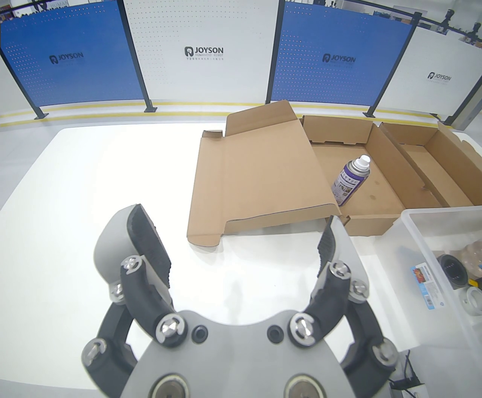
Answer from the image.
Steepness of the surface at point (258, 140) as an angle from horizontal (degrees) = 16
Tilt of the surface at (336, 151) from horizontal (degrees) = 1
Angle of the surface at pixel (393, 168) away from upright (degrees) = 5
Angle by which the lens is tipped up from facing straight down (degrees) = 38
